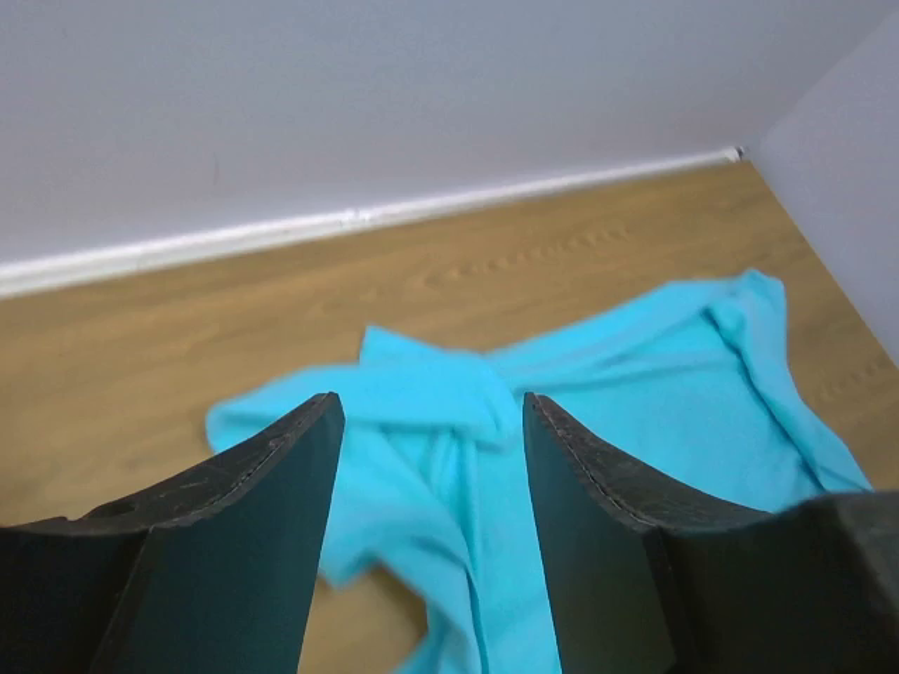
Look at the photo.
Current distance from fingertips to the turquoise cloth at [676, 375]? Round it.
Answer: The gap is 0.42 metres.
